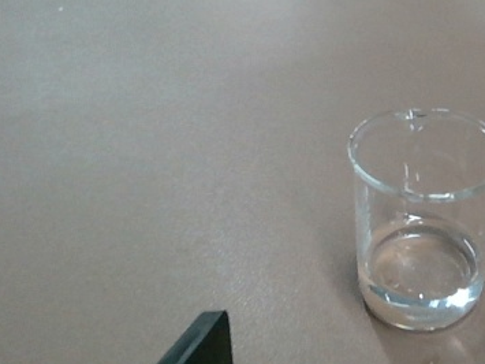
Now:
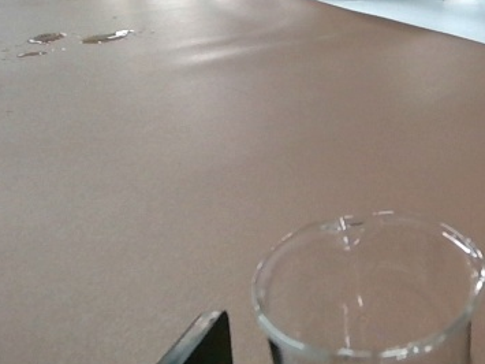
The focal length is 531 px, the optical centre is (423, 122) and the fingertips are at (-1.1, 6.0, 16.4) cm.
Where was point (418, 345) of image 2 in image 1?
[455, 194]
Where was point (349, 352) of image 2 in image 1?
[408, 190]
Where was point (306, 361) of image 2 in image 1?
[379, 194]
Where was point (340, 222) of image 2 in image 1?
[409, 113]
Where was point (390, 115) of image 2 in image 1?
[453, 32]
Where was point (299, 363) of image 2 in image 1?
[372, 202]
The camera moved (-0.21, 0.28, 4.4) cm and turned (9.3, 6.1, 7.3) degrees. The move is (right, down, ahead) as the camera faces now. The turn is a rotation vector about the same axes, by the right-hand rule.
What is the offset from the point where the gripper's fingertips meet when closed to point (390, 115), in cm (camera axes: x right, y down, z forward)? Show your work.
In image 1: (453, 32)
Lens distortion: small
Without the rotation = (453, 32) rotated by (-9.3, -6.1, -7.3) degrees = (390, 119)
Shift in y = 119 - 115 = 4 px, too small to triangulate
Depth by eye ≈ 34.2 cm
Right of the camera = (x - centre x) * depth / focal length = (390 - 423) * 34.2 / 531 = -2.1 cm
Down from the camera = (y - centre y) * depth / focal length = (115 - 122) * 34.2 / 531 = -0.5 cm
Offset = (right, down, depth) - fingertips = (-2.1, -0.5, 34.2) - (-1.1, 6.0, 16.4) = (-1.0, -6.5, 17.8) cm
If I closed now, would that point be between the fingertips? no
